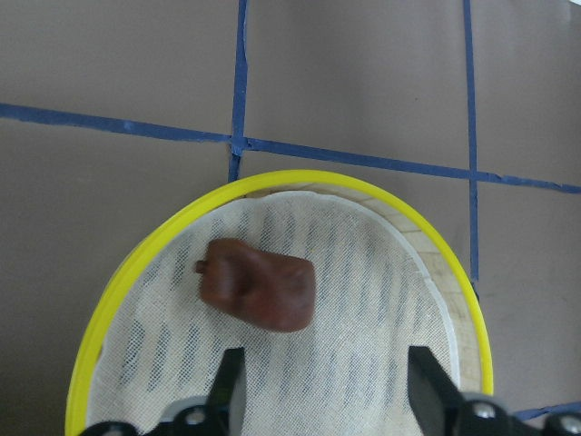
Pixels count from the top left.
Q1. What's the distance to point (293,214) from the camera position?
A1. 10.4 inches

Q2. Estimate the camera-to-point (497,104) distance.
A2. 17.4 inches

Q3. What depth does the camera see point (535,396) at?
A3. 16.7 inches

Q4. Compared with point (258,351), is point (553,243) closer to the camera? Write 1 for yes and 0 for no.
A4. 0

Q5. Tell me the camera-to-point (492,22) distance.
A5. 17.8 inches

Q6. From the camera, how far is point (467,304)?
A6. 10.5 inches

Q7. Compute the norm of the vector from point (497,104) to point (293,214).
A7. 12.0 inches

